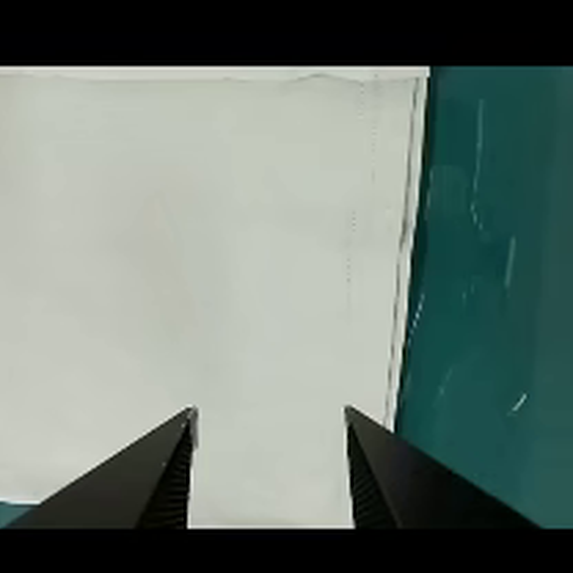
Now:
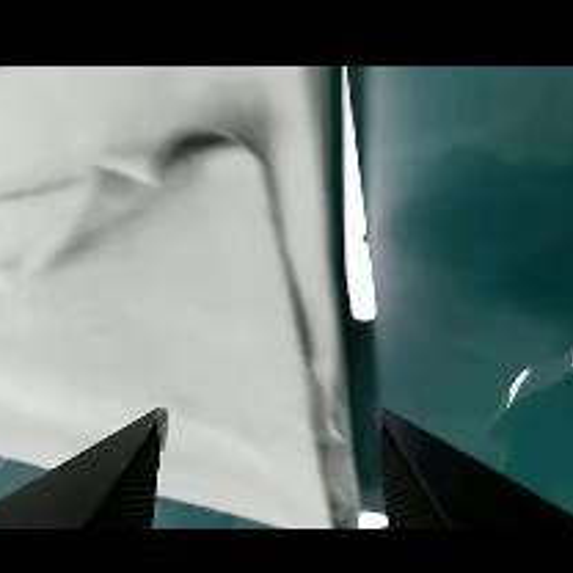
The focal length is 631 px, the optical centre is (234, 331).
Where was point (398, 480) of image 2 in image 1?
on the gripper
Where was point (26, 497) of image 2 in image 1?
on the gripper
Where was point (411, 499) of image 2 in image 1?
on the gripper
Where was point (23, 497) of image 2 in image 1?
on the gripper
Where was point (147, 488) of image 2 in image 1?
on the gripper
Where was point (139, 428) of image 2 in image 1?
on the gripper
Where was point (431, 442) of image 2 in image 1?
on the gripper
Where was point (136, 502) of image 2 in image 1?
on the gripper
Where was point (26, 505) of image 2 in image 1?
on the gripper
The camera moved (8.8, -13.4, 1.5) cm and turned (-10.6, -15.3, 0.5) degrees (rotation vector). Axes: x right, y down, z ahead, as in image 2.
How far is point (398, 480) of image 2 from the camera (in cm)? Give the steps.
In image 1: it moves with the camera, so can't triangulate
Depth by eye ≈ 14.9 cm
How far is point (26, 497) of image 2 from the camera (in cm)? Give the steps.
In image 1: it moves with the camera, so can't triangulate
Depth by eye ≈ 11.5 cm
